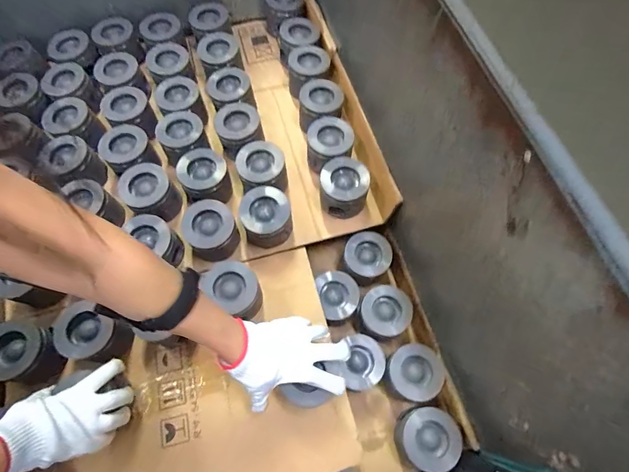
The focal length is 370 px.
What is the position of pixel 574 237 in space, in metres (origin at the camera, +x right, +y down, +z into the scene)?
(0.220, 0.001, 0.309)

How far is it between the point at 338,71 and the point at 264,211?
374 mm

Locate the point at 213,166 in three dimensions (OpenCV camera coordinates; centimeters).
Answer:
(-18.9, -13.0, 68.8)

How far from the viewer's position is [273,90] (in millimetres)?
837

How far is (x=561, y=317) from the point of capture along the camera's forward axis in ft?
1.12

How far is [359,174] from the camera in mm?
663

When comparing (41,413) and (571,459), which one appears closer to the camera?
(571,459)

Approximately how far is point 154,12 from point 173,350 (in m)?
0.74

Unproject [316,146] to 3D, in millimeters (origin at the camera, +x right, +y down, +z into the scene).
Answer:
(4, -170, 695)

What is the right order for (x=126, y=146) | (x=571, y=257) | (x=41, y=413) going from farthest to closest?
1. (x=126, y=146)
2. (x=41, y=413)
3. (x=571, y=257)

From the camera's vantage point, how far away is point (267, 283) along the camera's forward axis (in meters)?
0.67

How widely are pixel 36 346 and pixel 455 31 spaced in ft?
2.36

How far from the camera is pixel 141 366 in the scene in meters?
0.61

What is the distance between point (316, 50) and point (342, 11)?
0.20 m

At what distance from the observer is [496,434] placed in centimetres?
60.2

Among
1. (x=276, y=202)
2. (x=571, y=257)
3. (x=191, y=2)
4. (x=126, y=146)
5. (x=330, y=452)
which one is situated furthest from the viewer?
(x=191, y=2)

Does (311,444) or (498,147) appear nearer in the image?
(498,147)

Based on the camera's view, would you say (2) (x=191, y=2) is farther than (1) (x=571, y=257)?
Yes

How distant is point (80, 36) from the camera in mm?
811

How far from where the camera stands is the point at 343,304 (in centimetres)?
65.8

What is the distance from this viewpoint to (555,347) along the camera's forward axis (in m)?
0.35

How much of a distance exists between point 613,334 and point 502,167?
173mm

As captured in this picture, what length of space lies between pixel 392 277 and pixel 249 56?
63.6 cm
